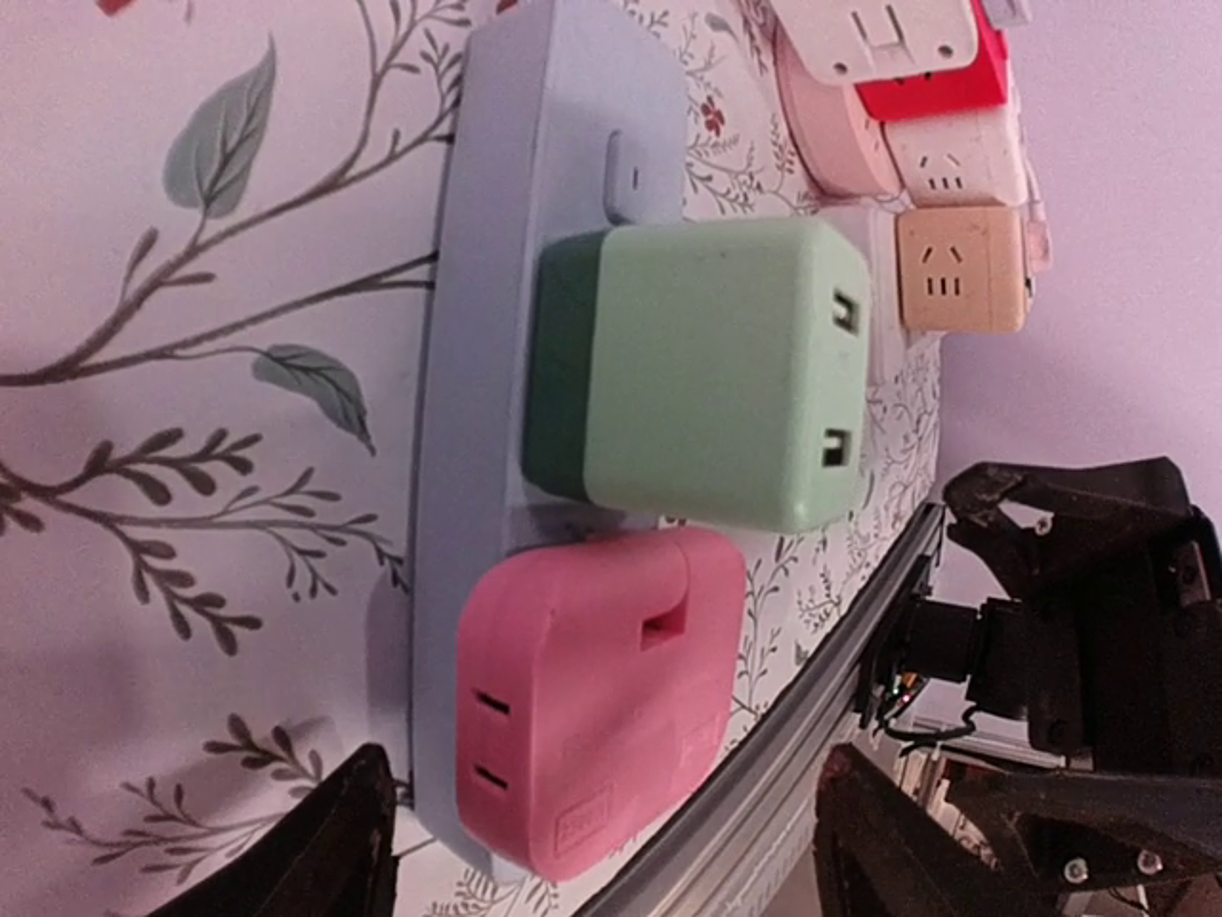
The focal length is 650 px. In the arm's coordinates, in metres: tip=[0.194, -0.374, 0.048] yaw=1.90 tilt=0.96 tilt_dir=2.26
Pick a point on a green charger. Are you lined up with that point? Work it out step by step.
Green charger: pixel (701, 348)
Going straight down, the gripper lands at: (595, 781)
Gap right in the image ≈ 0.007 m
Gap up in the image ≈ 0.066 m
Image right, in the arm's axes = (cos(yaw), sin(yaw)) = (cos(1.90), sin(1.90)) = (-0.323, 0.946)
Image up, in the arm's axes = (-sin(yaw), cos(yaw)) = (-0.946, -0.323)
Move = gap right × image right + gap up × image up = 0.007 × (-0.323, 0.946) + 0.066 × (-0.946, -0.323) = (-0.065, -0.015) m
Goal = tip + move = (0.194, -0.374) + (-0.065, -0.015) = (0.129, -0.389) m
Length of the move = √((-0.065)² + (-0.015)²) = 0.067 m
Lined up (within 0.02 m)? 0.067 ≥ 0.02, so no
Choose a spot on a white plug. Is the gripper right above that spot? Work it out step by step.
White plug: pixel (846, 39)
Going straight down, the gripper lands at: (595, 781)
Gap right in the image ≈ 0.142 m
Gap up in the image ≈ 0.180 m
Image right, in the arm's axes = (cos(yaw), sin(yaw)) = (cos(1.90), sin(1.90)) = (-0.323, 0.946)
Image up, in the arm's axes = (-sin(yaw), cos(yaw)) = (-0.946, -0.323)
Move = gap right × image right + gap up × image up = 0.142 × (-0.323, 0.946) + 0.180 × (-0.946, -0.323) = (-0.216, 0.076) m
Goal = tip + move = (0.194, -0.374) + (-0.216, 0.076) = (-0.022, -0.298) m
Length of the move = √((-0.216)² + 0.076²) = 0.229 m
Lined up (within 0.02 m)? 0.229 ≥ 0.02, so no
